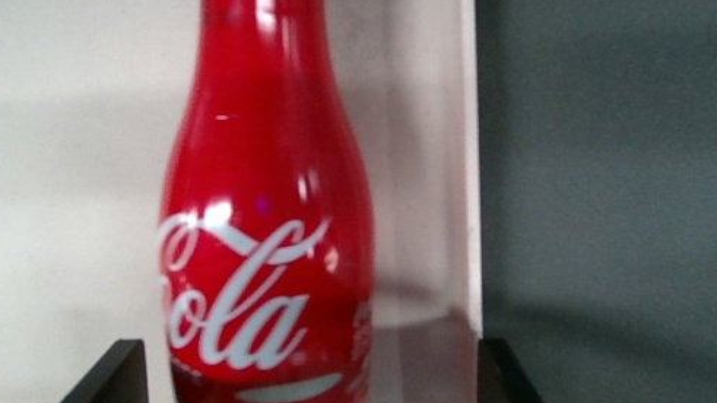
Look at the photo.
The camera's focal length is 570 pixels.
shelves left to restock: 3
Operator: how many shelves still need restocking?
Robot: there are 3 shelves left to restock.
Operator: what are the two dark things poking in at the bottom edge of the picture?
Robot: they look like the tips of the gripper's fingers.
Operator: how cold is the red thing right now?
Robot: can't tell from a photo
Operator: The distance from the gripper fingertips to the slightly blurred bottle @ 265,229 is what?
Robot: 5 centimetres
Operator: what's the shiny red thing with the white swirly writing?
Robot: a coca-cola bottle
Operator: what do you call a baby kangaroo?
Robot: a joey
